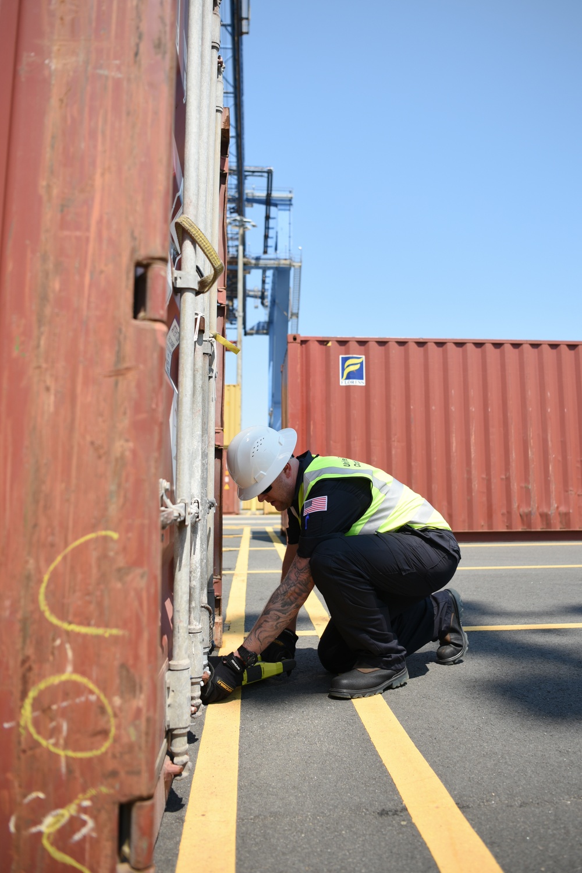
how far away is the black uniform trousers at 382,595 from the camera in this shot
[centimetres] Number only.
293.6

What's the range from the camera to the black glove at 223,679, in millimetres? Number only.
2732

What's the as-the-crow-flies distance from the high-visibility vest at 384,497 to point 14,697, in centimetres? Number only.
164.4

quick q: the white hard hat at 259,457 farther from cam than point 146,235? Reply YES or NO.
YES.

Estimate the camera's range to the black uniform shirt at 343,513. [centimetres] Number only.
281.6

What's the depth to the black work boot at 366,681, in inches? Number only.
110.6

